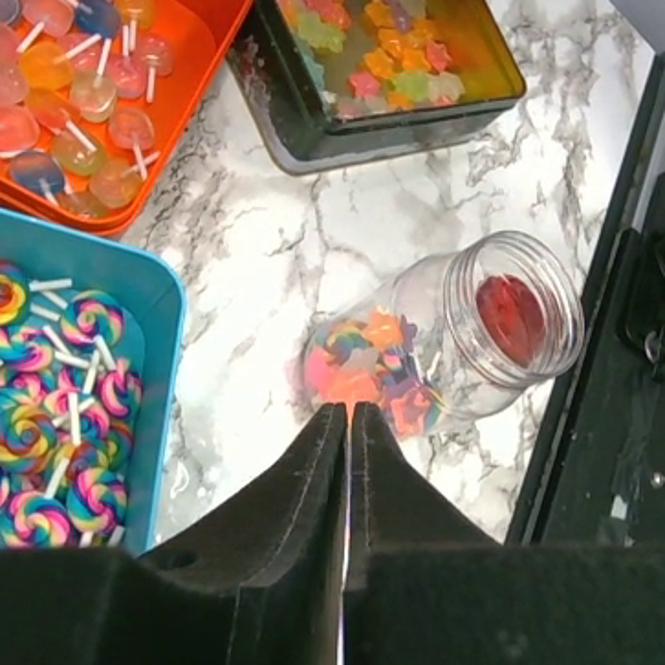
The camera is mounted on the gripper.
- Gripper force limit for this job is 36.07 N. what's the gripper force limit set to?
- The gripper force limit is 36.07 N.
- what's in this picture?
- A dark gripper points at a clear jar of colorful candy-like pieces on a white marbled surface, with bins of small lollipops and star-shaped pieces around it.
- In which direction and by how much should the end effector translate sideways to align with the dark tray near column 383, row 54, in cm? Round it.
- Right: 1 centimetre.
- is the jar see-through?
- Yes, the jar is transparent.
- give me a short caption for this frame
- Candy containers on a marbled surface
